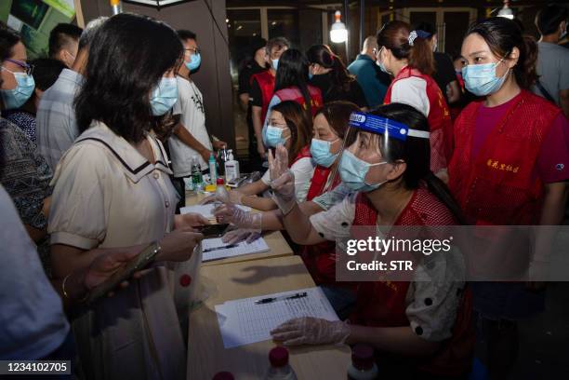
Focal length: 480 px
What's the camera's distance to the white paper form at column 268, row 315?
=> about 1.2 meters
Depth to the blue surgical face mask at column 356, row 172, please.
=> about 1.3 meters
Determine whether the ballpoint pen at column 281, row 298 is located at a distance greater than 1 meter from the camera. Return a boolean.
=> true
